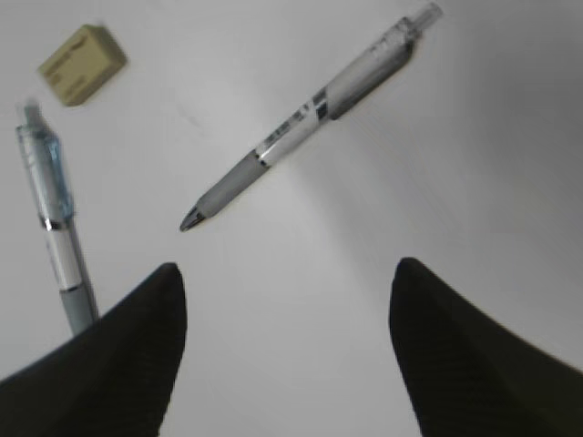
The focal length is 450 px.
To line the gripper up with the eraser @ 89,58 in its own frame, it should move 0.086 m to the left and 0.048 m up.
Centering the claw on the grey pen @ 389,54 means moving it 0.043 m to the right and 0.052 m up.
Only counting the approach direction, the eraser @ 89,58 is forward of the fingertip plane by 0.110 m.
